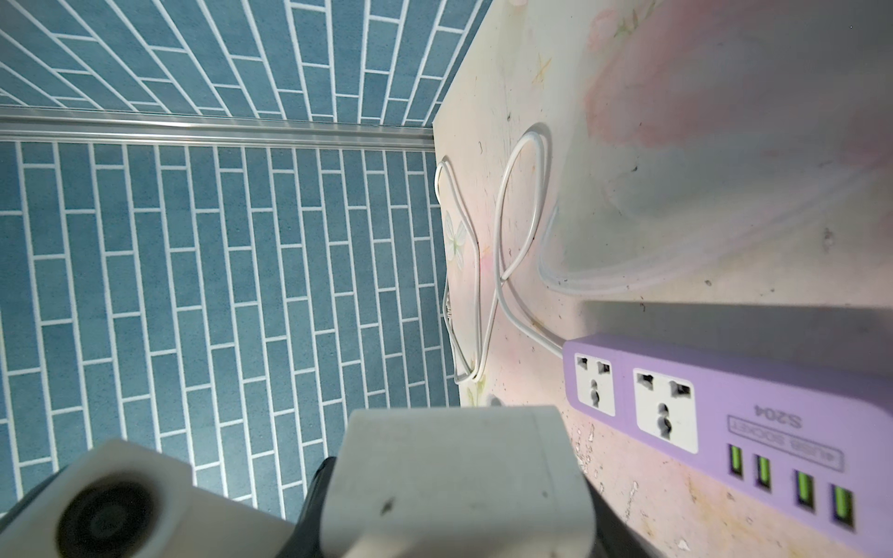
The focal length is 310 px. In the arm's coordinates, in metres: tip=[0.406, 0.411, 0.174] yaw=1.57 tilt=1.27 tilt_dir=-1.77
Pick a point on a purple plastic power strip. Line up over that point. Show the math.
Purple plastic power strip: at (804, 417)
Going straight down, the gripper lands at: (740, 393)
Error right in the image: about 0.020 m
Error up in the image: about 0.002 m
Image right, in the arm's axes = (cos(yaw), sin(yaw)) = (cos(1.57), sin(1.57)) = (0.001, 1.000)
Image up, in the arm's axes = (-sin(yaw), cos(yaw)) = (-1.000, 0.001)
Move = error right * image right + error up * image up = 0.020 * (0.001, 1.000) + 0.002 * (-1.000, 0.001) = (-0.002, 0.020) m
New position = tip + move = (0.406, 0.411) + (-0.002, 0.020) = (0.404, 0.431) m
Length of the move = sqrt((-0.002)^2 + 0.020^2) = 0.02010 m
Lined up already (within 0.02 m)? 0.02010 >= 0.02, so no
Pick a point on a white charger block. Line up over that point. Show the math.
White charger block: at (410, 491)
Going straight down, the gripper lands at: (740, 393)
Error right in the image: about 0.022 m, after correcting for the viewing angle (in raw pixels, the point is left of the landing spot)
Error up in the image: about 0.019 m, after correcting for the viewing angle (in raw pixels, the point is below the landing spot)
Image right, in the arm's axes = (cos(yaw), sin(yaw)) = (cos(1.57), sin(1.57)) = (0.001, 1.000)
Image up, in the arm's axes = (-sin(yaw), cos(yaw)) = (-1.000, 0.001)
Move = error right * image right + error up * image up = 0.022 * (0.001, 1.000) + 0.019 * (-1.000, 0.001) = (-0.019, 0.022) m
New position = tip + move = (0.406, 0.411) + (-0.019, 0.022) = (0.387, 0.433) m
Length of the move = sqrt((-0.019)^2 + 0.022^2) = 0.029 m
Lined up already (within 0.02 m)? 0.029 >= 0.02, so no
